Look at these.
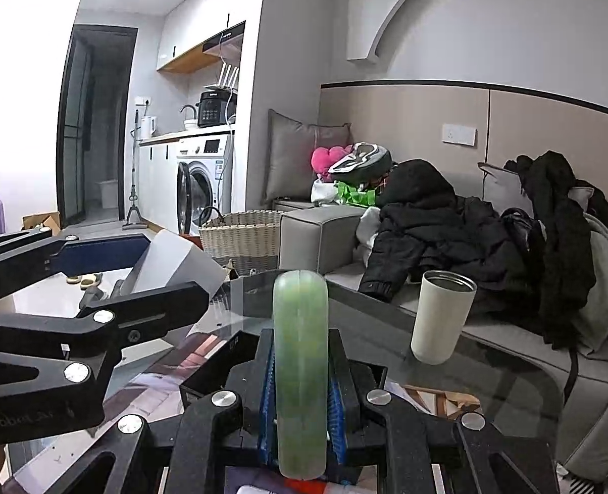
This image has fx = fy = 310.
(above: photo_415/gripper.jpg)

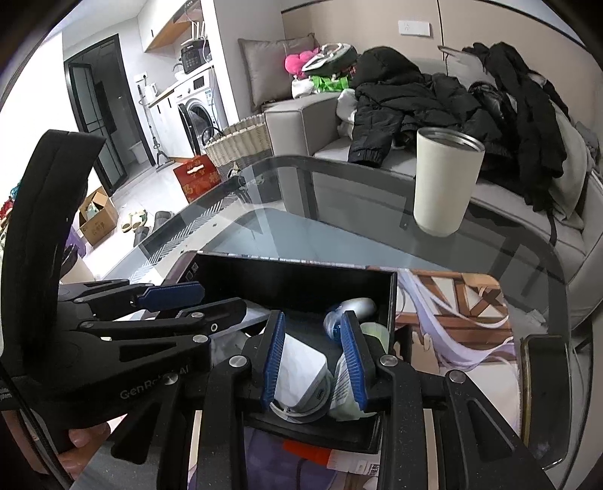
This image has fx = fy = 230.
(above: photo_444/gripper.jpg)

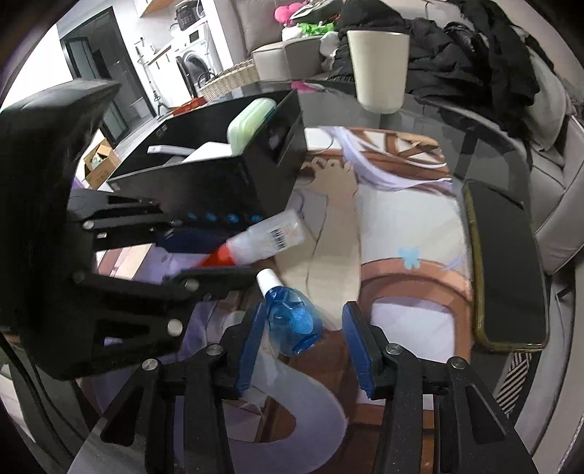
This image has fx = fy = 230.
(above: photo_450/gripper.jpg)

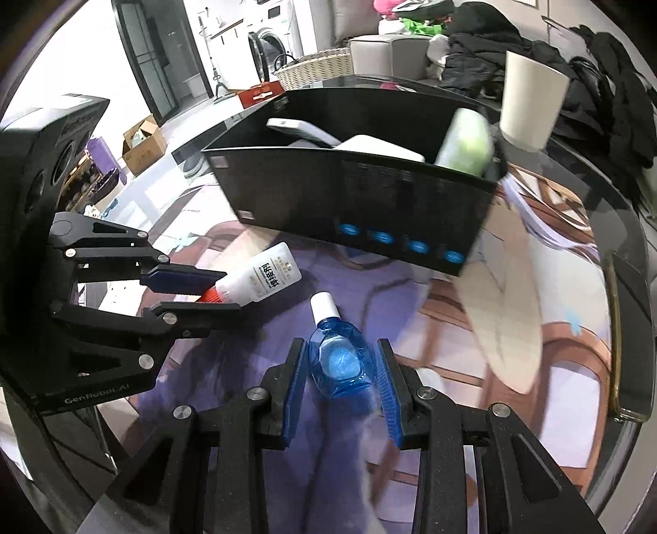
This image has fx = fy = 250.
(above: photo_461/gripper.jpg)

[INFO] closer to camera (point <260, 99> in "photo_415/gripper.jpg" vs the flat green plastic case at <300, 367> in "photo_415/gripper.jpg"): The flat green plastic case at <300, 367> in "photo_415/gripper.jpg"
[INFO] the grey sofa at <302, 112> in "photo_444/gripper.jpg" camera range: 64 cm
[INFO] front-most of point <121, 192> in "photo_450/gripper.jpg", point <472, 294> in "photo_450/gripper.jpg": Point <472, 294> in "photo_450/gripper.jpg"
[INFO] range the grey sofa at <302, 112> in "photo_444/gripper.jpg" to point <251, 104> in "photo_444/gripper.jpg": 75 cm
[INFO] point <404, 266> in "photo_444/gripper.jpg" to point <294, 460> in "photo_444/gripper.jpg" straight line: 23 cm
